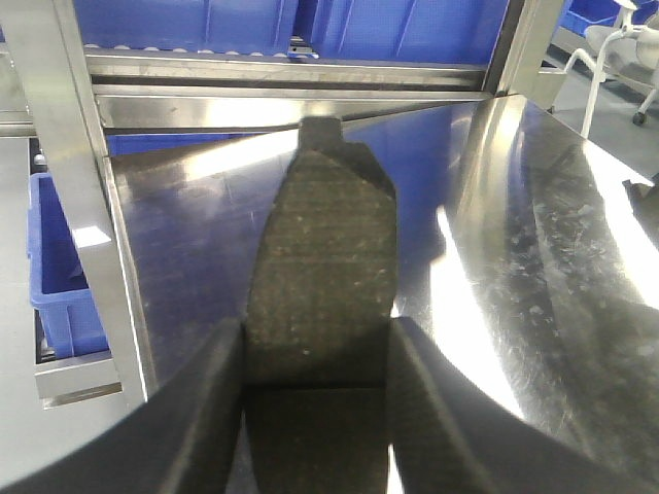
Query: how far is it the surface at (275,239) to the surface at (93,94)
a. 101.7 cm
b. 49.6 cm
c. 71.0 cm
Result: b
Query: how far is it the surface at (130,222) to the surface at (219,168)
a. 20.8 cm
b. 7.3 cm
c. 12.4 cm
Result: c
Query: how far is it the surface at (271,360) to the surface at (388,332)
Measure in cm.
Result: 2.6 cm
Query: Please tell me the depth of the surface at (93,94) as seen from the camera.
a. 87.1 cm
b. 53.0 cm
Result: b
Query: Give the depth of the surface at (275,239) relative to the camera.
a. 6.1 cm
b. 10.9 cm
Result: b
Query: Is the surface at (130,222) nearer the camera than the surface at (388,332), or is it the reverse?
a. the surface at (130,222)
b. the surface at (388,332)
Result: b
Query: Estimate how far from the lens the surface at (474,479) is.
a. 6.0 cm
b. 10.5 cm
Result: a
